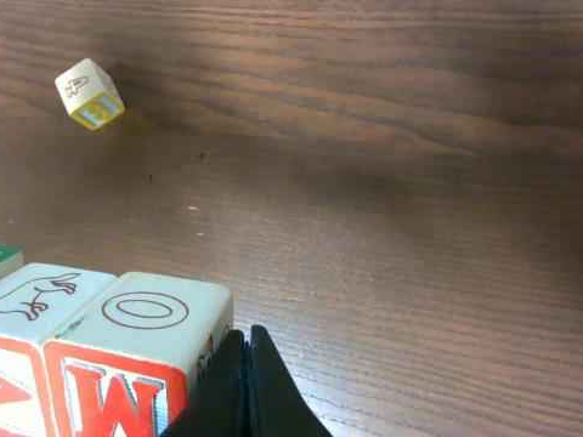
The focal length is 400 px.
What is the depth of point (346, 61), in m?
0.25
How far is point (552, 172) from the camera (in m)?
0.21
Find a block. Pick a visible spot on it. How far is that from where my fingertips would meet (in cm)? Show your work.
Where the fingertips would meet: pixel (234, 361), depth ≈ 9.5 cm
Block: pixel (132, 350), depth ≈ 7.3 cm
Forward = object depth - fingertip depth = 7.3 - 9.5 = -2.2 cm
Right of the fingertips ≈ -1.9 cm
Down from the fingertips ≈ -1.0 cm
Distance = √(forward² + right² + down²) = √((-2.2)² + (-1.9)² + (-1.0)²) = 3.1 cm
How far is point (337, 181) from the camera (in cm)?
23.6
